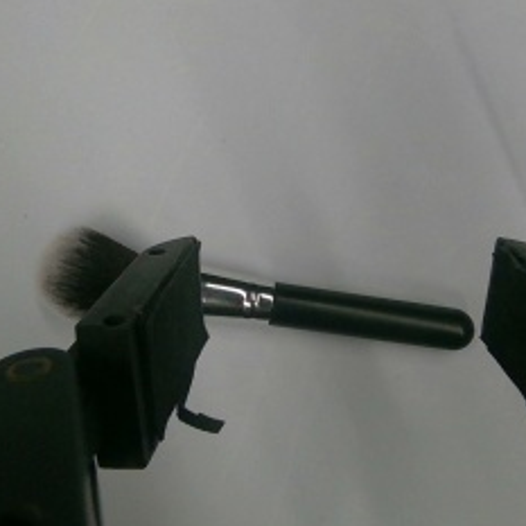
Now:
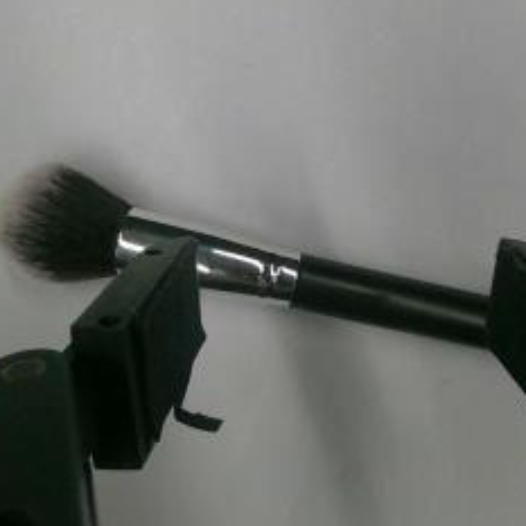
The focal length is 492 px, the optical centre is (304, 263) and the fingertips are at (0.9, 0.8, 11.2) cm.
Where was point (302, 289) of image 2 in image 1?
[278, 309]
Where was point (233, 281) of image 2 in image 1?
[223, 306]
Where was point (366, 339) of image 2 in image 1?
[344, 350]
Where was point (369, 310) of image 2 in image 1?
[344, 324]
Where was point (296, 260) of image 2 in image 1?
[272, 288]
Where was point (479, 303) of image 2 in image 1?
[447, 314]
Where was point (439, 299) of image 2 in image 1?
[408, 312]
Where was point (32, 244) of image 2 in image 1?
[69, 290]
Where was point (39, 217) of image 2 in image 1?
[73, 269]
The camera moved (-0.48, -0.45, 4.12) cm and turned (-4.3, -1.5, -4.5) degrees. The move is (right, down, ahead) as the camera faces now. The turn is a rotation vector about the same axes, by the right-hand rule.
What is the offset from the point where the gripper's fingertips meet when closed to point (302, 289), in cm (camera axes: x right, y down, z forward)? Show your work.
Same point in image 1: (278, 309)
Lens distortion: small
With the camera's turn undone = (278, 309) rotated by (4.3, 1.5, 4.5) degrees = (289, 270)
Parallax in y = 270 - 289 = -19 px
Pixels from centre = 270 - 263 = 7 px
Depth = (focal length · move down - pixels from centre · move ahead) / parallax = (492 · (-0.45) - 7 · 4.12) / (-19) = (-221.4 - 28.84) / (-19) = -250.24 / (-19) = 13.2 cm
Right of the camera = (x - centre x) · depth / focal length = (302 - 304) · 13.2 / 492 = -0.1 cm
Down from the camera = (y - centre y) · depth / focal length = (289 - 263) · 13.2 / 492 = 0.7 cm
From the fingertips = (right, down, depth) - fingertips = (-0.1, 0.7, 13.2) - (0.9, 0.8, 11.2) = (-1.0, -0.1, 2.0) cm
Between the fingers? no
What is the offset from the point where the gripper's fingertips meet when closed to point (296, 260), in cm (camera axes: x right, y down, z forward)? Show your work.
Same point in image 1: (272, 288)
Lens distortion: small
With the camera's turn undone = (272, 288) rotated by (4.3, 1.5, 4.5) degrees = (285, 249)
Parallax in x = 285 - 296 = -11 px
Pixels from centre = 285 - 304 = -19 px
Depth = (focal length · move right - pixels from centre · move ahead) / parallax = (492 · (-0.48) - (-19) · 4.12) / (-11) = (-236.16 - (-78.28)) / (-11) = -157.88 / (-11) = 14.4 cm
Right of the camera = (x - centre x) · depth / focal length = (296 - 304) · 14.4 / 492 = -0.2 cm
Down from the camera = (y - centre y) · depth / focal length = (260 - 263) · 14.4 / 492 = -0.1 cm
From the fingertips = (right, down, depth) - fingertips = (-0.2, -0.1, 14.4) - (0.9, 0.8, 11.2) = (-1.1, -0.9, 3.2) cm
Between the fingers? no
